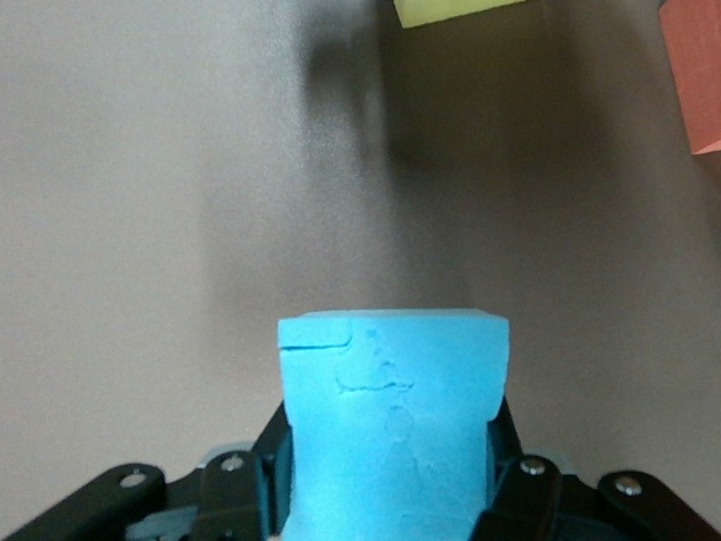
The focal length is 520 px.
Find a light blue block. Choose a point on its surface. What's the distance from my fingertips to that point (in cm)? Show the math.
Where the fingertips would meet: pixel (395, 435), depth ≈ 16.4 cm
Light blue block: pixel (395, 391), depth ≈ 13.3 cm
Ahead = object depth - fingertip depth = 13.3 - 16.4 = -3.1 cm
Right of the fingertips ≈ 0.2 cm
Down from the fingertips ≈ -2.3 cm
Total distance = √(ahead² + right² + down²) = √((-3.1)² + 0.2² + (-2.3)²) = 3.9 cm
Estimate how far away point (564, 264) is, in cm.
19.9
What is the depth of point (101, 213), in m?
0.193
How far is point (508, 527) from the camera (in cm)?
8.9
